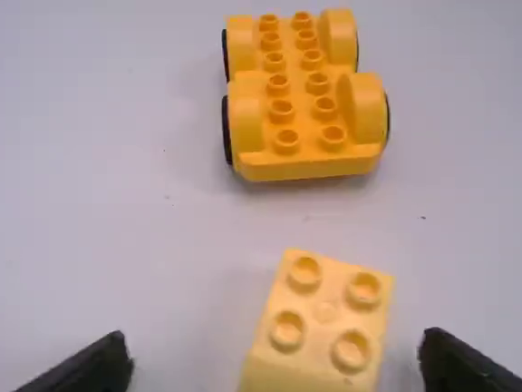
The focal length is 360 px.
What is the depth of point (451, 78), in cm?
18.0
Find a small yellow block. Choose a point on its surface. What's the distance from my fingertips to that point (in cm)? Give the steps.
Where the fingertips would meet: pixel (276, 349), depth: about 9.5 cm
Small yellow block: pixel (318, 349), depth: about 7.8 cm
Forward = object depth - fingertip depth = 7.8 - 9.5 = -1.7 cm
Right of the fingertips: about 0.9 cm
Down from the fingertips: about -0.6 cm
Straight-line distance = sqrt(forward^2 + right^2 + down^2) = sqrt((-1.7)^2 + 0.9^2 + (-0.6)^2) = 2.0 cm
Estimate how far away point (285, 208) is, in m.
0.136
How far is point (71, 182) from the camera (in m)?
0.145
